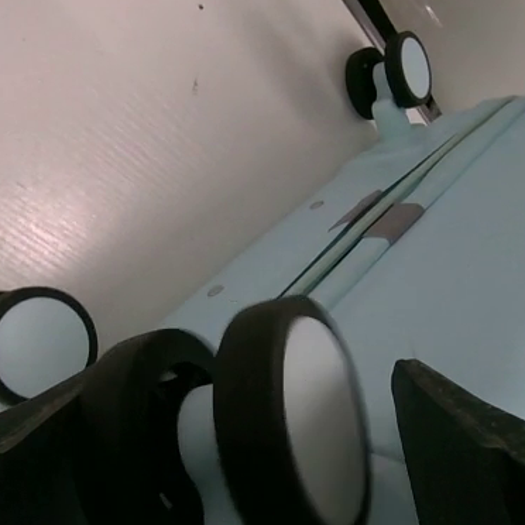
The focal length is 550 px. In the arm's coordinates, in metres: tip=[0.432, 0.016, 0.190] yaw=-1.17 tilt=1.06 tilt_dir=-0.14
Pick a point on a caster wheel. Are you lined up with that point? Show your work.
Caster wheel: pixel (292, 441)
Going straight down, the gripper lands at: (257, 368)
Gap right in the picture ~ -0.021 m, ignoring height (the point only appears right of the landing spot because of the viewpoint)
Gap up in the picture ~ -0.008 m
Picture right, in the arm's axes = (cos(yaw), sin(yaw)) = (cos(-1.17), sin(-1.17)) = (0.390, -0.921)
Picture up, in the arm's axes = (-sin(yaw), cos(yaw)) = (0.921, 0.390)
Move = gap right * picture right + gap up * picture up = -0.021 * (0.390, -0.921) + (-0.008) * (0.921, 0.390) = (-0.016, 0.016) m
Goal = tip + move = (0.432, 0.016) + (-0.016, 0.016) = (0.416, 0.032) m
Length of the move = sqrt((-0.016)**2 + 0.016**2) = 0.023 m
Lined up (within 0.02 m)? 0.023 >= 0.02, so no
